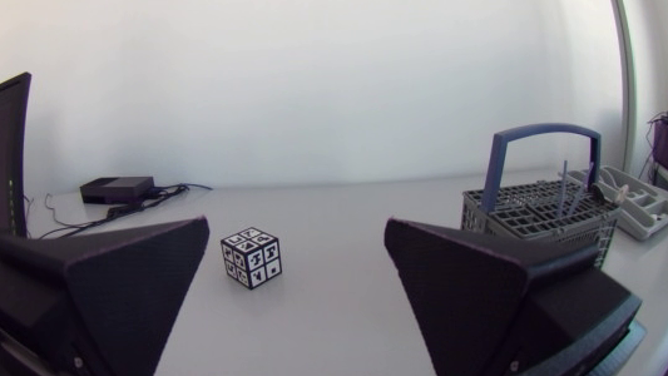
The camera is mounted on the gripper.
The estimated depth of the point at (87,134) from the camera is 73.5 centimetres.
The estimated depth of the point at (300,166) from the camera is 80.9 centimetres.
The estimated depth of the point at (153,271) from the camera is 6.2 centimetres.
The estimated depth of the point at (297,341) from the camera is 28.0 centimetres.
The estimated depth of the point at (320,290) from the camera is 37.2 centimetres.
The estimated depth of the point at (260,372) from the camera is 23.4 centimetres.
